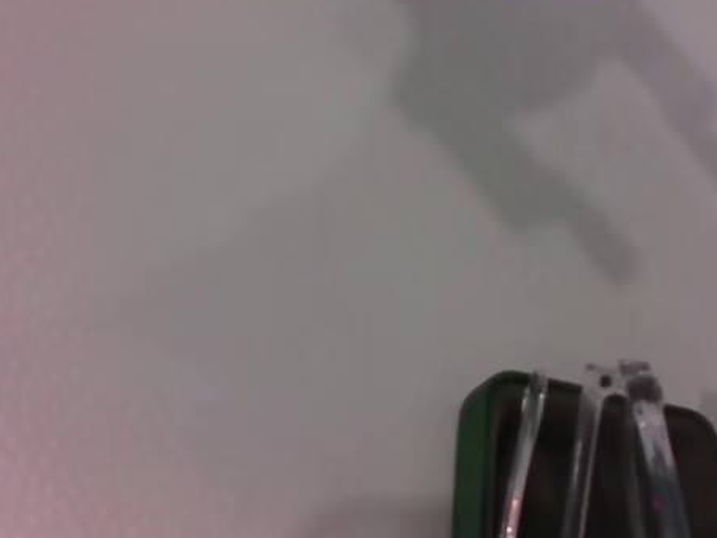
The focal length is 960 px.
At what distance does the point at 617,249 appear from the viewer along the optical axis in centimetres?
27.4

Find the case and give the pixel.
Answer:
[475,513]

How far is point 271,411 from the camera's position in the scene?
218mm

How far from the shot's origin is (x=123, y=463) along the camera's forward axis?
0.203 m

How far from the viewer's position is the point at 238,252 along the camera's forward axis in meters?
0.231

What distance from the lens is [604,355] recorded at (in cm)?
25.7

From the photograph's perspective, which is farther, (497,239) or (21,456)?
(497,239)

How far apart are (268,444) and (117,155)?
3.01 inches

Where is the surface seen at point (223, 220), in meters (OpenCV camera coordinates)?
(-0.032, -0.012, 0.233)

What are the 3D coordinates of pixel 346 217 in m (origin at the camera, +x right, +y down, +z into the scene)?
(-0.003, -0.013, 0.245)

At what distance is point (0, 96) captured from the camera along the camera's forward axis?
226 mm

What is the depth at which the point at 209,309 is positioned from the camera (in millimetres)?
223

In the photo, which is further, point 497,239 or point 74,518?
point 497,239

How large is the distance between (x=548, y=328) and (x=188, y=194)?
9.9cm

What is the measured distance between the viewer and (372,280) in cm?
24.0

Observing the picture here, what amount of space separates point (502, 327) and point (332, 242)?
50 millimetres

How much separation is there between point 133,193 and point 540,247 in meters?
0.110
